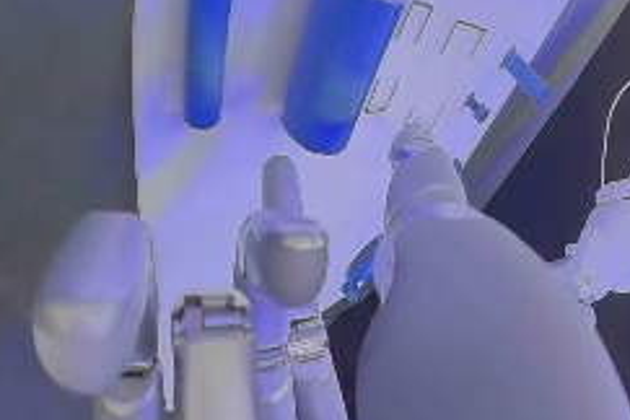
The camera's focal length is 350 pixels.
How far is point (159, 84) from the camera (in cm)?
10.3
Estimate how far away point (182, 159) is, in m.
0.133
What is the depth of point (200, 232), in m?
0.172
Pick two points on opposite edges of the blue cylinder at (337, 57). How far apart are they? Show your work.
True size ≈ 3.0 cm
Edges: (301, 43), (375, 73)
Apparent size = sqrt((375 - 301)^2 + (73 - 43)^2) = 80 px
